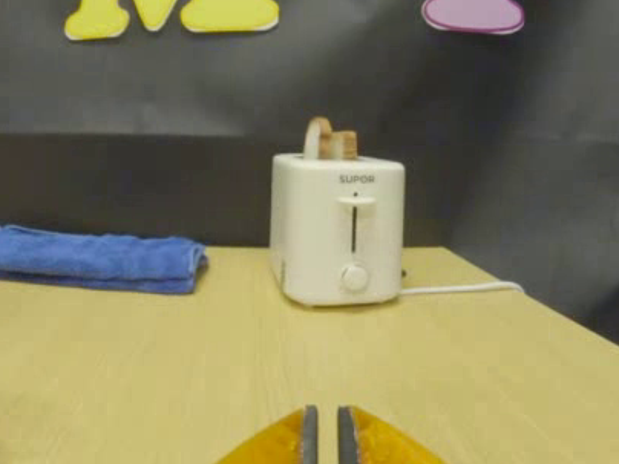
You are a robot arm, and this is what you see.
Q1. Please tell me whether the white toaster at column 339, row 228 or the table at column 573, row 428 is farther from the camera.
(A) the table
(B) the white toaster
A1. B

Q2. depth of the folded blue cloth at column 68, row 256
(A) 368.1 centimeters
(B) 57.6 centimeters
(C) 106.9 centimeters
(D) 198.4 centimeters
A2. B

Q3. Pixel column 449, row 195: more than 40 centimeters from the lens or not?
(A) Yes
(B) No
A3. A

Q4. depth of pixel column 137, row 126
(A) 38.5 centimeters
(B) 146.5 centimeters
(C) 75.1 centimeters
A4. C

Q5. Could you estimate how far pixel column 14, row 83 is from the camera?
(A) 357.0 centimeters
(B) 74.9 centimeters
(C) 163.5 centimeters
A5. B

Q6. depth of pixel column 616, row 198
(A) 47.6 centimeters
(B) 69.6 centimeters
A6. B

